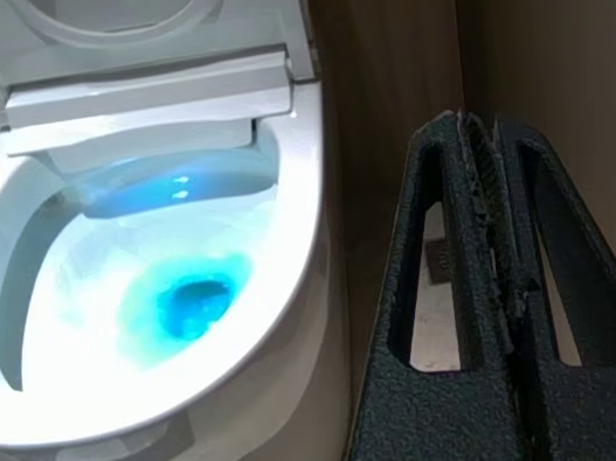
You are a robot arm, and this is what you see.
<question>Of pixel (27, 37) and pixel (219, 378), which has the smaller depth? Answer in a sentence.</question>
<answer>Between pixel (27, 37) and pixel (219, 378), the one more in the foreground is pixel (219, 378).</answer>
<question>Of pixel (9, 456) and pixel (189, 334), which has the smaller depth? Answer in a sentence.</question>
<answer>Between pixel (9, 456) and pixel (189, 334), the one more in the foreground is pixel (9, 456).</answer>
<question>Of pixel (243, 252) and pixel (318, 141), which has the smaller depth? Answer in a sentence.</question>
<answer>Between pixel (243, 252) and pixel (318, 141), the one more in the foreground is pixel (318, 141).</answer>
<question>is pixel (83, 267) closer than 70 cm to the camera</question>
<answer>No</answer>
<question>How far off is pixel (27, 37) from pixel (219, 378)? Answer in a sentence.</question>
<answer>Measured point to point, pixel (219, 378) and pixel (27, 37) are 48 cm apart.</answer>
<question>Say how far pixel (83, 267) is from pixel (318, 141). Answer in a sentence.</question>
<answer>As the crow flies, pixel (83, 267) to pixel (318, 141) is 33 cm.</answer>
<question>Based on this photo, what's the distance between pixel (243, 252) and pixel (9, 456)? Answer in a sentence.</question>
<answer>The 3D distance between pixel (243, 252) and pixel (9, 456) comes to 40 cm.</answer>
